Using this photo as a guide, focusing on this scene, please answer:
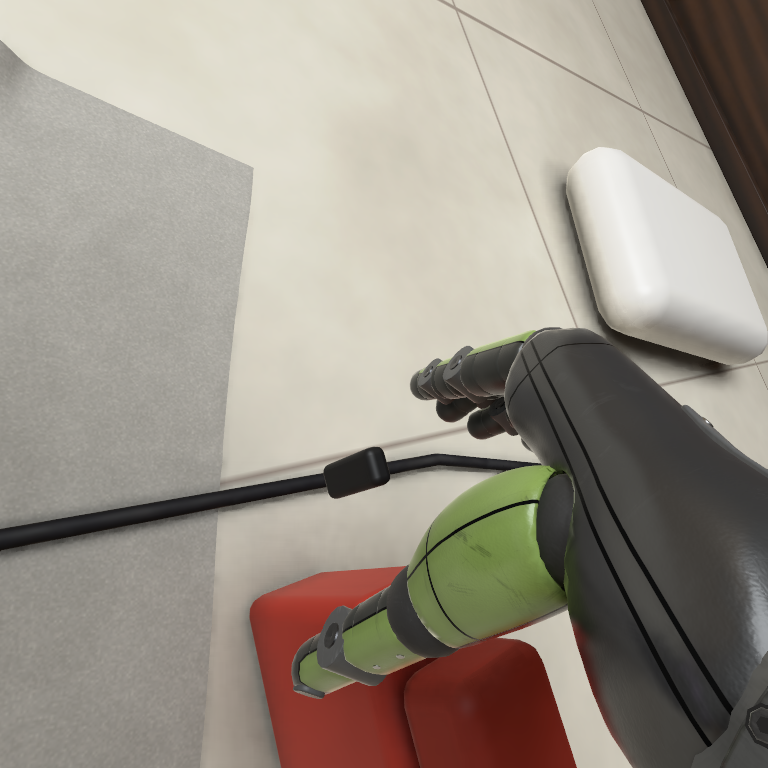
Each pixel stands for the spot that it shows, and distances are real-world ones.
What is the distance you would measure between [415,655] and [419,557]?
0.031 metres

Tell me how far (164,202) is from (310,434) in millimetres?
193

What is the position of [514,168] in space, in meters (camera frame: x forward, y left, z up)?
(0.665, -0.175, 0.290)

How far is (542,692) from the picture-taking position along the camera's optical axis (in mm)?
181

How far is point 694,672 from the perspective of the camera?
0.061 m

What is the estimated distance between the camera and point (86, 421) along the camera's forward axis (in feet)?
0.906

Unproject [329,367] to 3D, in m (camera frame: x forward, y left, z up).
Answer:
(0.384, 0.042, 0.013)

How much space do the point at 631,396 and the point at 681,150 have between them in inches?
54.33

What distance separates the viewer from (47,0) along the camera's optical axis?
348mm

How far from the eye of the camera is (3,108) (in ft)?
0.998

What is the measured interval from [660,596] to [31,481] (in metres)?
0.287

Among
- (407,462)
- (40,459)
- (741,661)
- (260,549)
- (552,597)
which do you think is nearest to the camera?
(741,661)

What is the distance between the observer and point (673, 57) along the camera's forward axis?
1404 millimetres

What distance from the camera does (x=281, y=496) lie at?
0.328m

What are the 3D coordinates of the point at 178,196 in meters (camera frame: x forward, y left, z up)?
(0.356, 0.148, 0.135)

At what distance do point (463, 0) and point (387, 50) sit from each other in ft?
0.908

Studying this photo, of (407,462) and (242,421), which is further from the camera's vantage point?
(407,462)

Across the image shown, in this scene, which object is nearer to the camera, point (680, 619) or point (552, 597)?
point (680, 619)

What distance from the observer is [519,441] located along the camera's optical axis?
1.595 ft

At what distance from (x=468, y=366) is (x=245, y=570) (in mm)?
209

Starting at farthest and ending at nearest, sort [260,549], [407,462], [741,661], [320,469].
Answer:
[407,462] → [320,469] → [260,549] → [741,661]

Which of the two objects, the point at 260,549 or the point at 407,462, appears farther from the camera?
the point at 407,462

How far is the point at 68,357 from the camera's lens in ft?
0.923
